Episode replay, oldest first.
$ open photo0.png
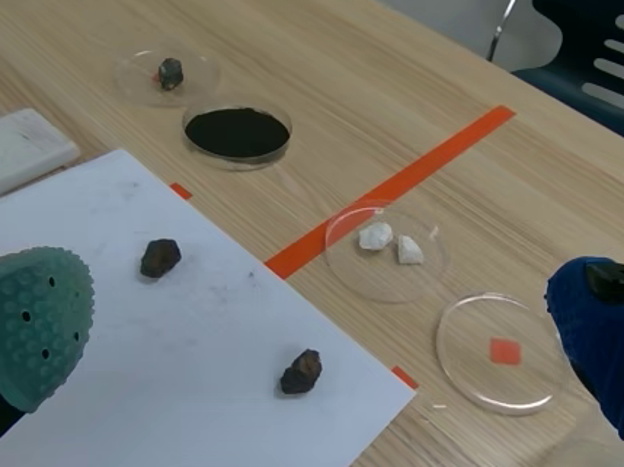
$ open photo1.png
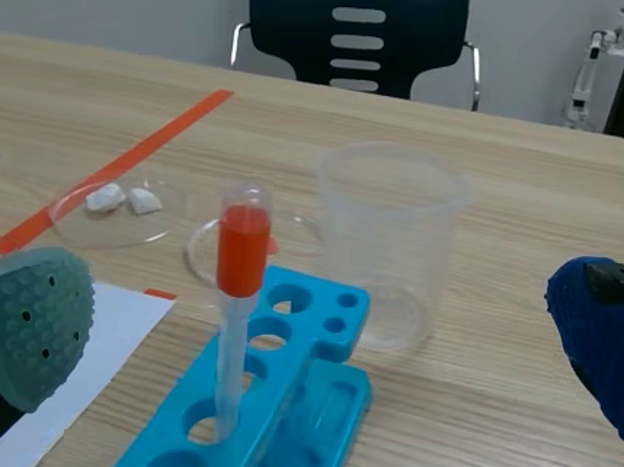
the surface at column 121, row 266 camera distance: 37.2 cm
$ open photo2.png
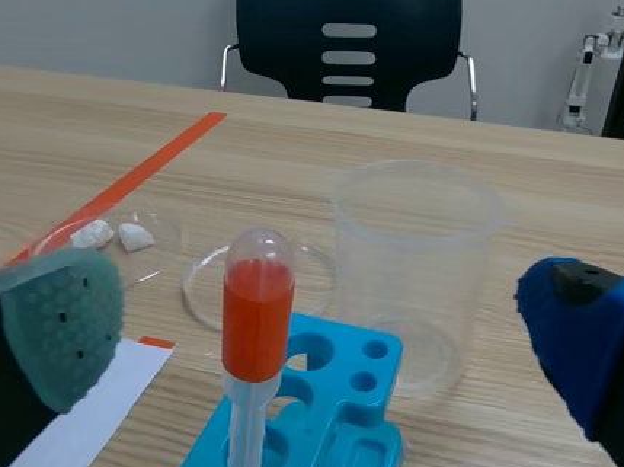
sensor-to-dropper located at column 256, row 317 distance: 9.8 cm
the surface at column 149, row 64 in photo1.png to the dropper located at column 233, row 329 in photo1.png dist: 60.1 cm
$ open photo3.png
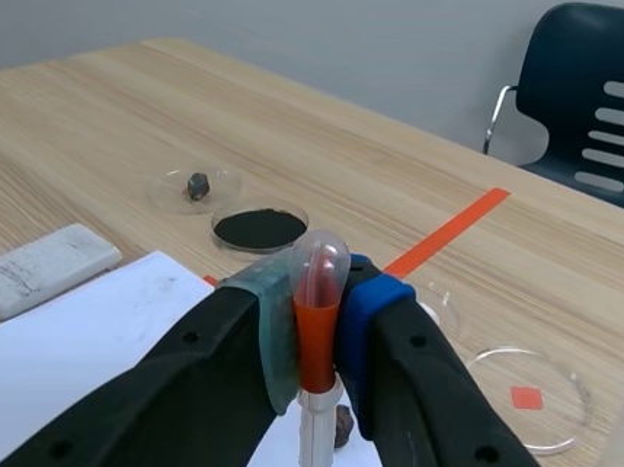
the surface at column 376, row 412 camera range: 9.9 cm
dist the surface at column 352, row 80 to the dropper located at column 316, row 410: 126.9 cm
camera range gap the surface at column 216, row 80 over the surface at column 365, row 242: 31.4 cm
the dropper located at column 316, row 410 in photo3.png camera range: 12.0 cm
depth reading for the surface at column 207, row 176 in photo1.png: 47.3 cm
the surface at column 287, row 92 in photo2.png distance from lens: 126.3 cm
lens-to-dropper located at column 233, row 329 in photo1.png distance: 15.3 cm
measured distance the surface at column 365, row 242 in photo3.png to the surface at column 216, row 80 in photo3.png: 42.9 cm
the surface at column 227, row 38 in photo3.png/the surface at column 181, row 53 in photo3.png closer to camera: the surface at column 181, row 53 in photo3.png
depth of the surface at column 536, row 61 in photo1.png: 163.7 cm
